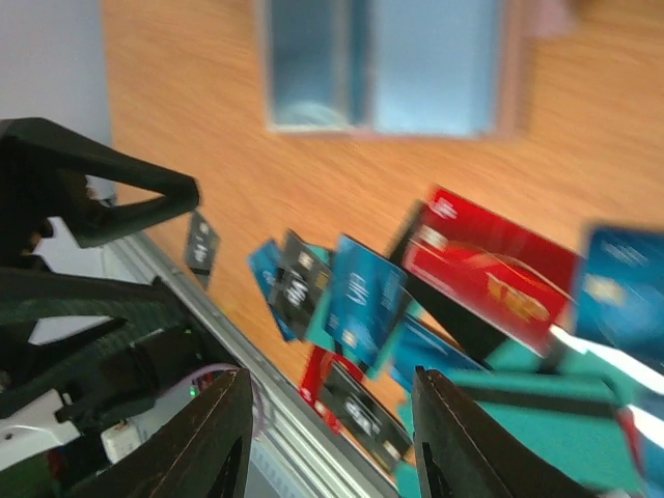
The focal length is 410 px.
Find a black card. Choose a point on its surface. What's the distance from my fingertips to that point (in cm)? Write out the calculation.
Where the fingertips would meet: at (331, 390), depth ≈ 9.5 cm
Black card: at (358, 410), depth ≈ 31.5 cm
Ahead = object depth − fingertip depth = 31.5 − 9.5 = 22.0 cm
Right of the fingertips ≈ 2.2 cm
Down from the fingertips ≈ 9.3 cm
Total distance = √(ahead² + right² + down²) = √(22.0² + 2.2² + 9.3²) = 24.0 cm
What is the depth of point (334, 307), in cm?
30.3
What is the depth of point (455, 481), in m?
0.070
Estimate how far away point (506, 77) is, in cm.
17.7
